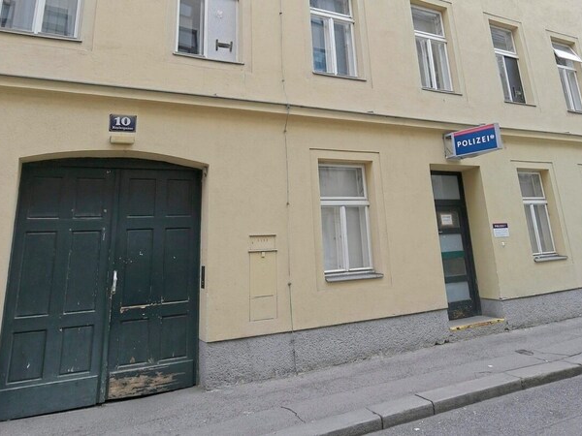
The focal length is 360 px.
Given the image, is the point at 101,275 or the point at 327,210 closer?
the point at 101,275

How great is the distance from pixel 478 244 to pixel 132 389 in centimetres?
659

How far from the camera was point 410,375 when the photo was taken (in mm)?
4810

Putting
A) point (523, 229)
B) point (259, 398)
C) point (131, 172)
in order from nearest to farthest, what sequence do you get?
point (259, 398)
point (131, 172)
point (523, 229)

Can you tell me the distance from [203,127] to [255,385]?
3.75m

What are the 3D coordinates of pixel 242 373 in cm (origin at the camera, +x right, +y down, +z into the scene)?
(-64, 213, 494)

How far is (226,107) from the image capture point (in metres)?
5.46

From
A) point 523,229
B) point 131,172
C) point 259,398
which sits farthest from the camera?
point 523,229

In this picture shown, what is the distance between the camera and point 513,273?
22.5 ft

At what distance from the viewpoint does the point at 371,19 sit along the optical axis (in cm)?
682

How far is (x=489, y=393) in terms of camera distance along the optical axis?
4.15 metres

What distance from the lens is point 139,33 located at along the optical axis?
5357mm

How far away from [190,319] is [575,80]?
11.3 metres

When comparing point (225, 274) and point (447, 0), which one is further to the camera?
point (447, 0)

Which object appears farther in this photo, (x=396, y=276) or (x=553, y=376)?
(x=396, y=276)

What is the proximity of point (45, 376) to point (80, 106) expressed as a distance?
343 centimetres

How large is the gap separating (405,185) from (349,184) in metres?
1.04

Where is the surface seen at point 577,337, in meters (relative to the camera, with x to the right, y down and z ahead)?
(5.10, 2.13, 5.97)

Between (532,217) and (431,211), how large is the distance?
3.03 m

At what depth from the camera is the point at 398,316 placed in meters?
5.85

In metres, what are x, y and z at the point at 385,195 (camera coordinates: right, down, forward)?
(1.69, -0.40, 6.19)

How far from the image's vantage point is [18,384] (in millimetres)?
4446

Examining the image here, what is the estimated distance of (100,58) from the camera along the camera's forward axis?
16.8ft
